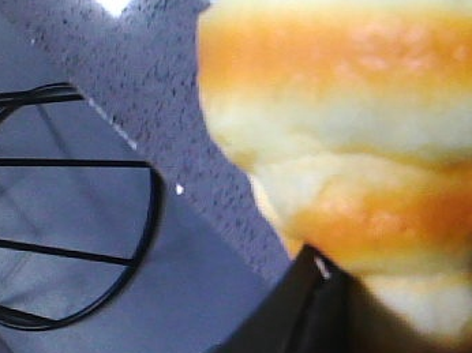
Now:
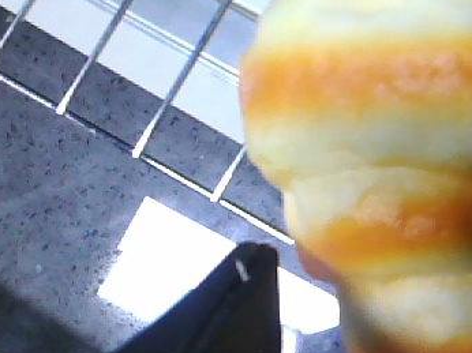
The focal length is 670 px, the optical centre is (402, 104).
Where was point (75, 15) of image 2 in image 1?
out of view
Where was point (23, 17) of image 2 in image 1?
out of view
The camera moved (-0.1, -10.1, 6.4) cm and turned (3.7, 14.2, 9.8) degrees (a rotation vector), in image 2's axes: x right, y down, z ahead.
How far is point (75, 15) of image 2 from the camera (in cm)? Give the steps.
Same point in image 1: out of view, so can't triangulate
Depth: about 21.5 cm
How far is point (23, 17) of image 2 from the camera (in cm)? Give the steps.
Same point in image 1: out of view, so can't triangulate
Depth: about 21.7 cm
